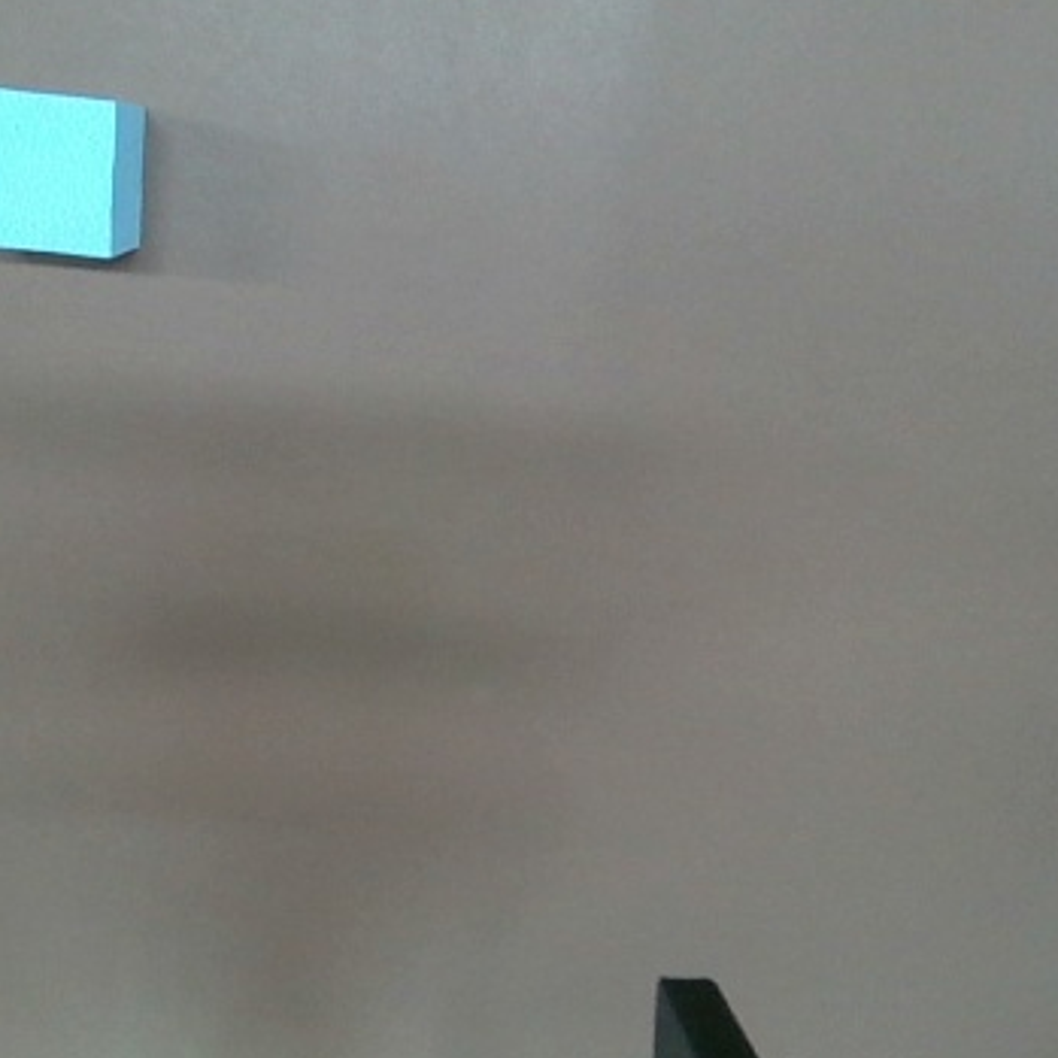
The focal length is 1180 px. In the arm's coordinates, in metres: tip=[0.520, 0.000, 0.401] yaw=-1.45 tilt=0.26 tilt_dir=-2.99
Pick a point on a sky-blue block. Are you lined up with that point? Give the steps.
Sky-blue block: at (53, 162)
Spot straight below the gripper: (356, 386)
Offset right in the image ≈ -0.115 m
Offset up in the image ≈ 0.104 m
Image right, in the arm's axes = (cos(yaw), sin(yaw)) = (cos(-1.45), sin(-1.45)) = (0.121, -0.993)
Image up, in the arm's axes = (-sin(yaw), cos(yaw)) = (0.993, 0.121)
Move = offset right · image right + offset up · image up = -0.115 · (0.121, -0.993) + 0.104 · (0.993, 0.121) = (0.089, 0.127) m
Target = tip + move = (0.520, 0.000) + (0.089, 0.127) = (0.609, 0.127) m
Distance to move = √(0.089² + 0.127²) = 0.155 m
Lined up (within 0.02 m)? 0.155 ≥ 0.02, so no
